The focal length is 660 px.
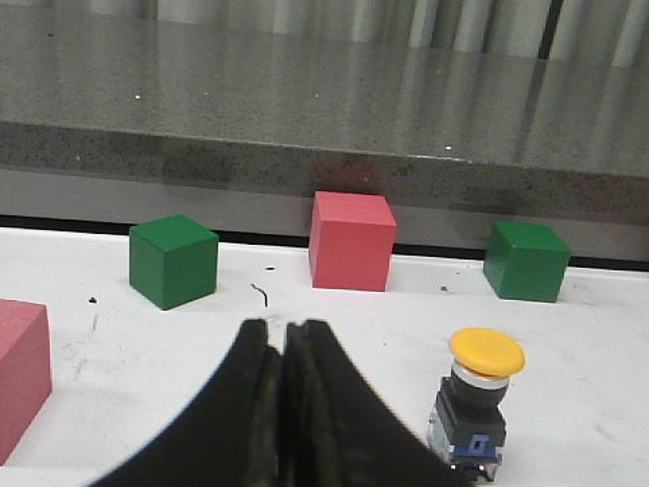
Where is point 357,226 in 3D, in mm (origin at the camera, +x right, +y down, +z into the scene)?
(25, -13, 505)

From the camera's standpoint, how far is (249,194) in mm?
568

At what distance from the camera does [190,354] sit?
431 mm

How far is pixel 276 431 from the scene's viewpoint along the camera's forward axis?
0.092 meters

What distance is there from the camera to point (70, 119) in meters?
0.545

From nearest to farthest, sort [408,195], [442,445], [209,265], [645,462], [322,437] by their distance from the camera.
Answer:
[322,437] < [442,445] < [645,462] < [209,265] < [408,195]

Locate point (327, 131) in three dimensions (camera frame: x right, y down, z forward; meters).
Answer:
(0.003, -0.103, 0.599)

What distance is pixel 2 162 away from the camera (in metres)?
0.539

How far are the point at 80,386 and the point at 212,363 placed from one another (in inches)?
3.19

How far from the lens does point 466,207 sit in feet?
1.921

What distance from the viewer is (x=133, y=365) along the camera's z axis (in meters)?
0.414

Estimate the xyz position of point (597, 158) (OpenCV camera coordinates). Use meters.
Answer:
(0.249, -0.079, 0.619)

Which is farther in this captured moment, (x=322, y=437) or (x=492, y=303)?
(x=492, y=303)

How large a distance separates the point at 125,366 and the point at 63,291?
10.5 cm

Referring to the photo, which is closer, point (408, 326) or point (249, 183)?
point (408, 326)

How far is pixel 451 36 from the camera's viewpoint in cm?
116.6

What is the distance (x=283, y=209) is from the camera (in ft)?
1.892

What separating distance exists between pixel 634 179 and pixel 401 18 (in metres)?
0.673

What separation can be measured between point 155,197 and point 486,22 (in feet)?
2.632

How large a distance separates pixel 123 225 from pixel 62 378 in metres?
0.208

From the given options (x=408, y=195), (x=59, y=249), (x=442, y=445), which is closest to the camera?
(x=442, y=445)

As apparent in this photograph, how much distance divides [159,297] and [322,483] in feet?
1.346

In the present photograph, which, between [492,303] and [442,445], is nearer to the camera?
[442,445]
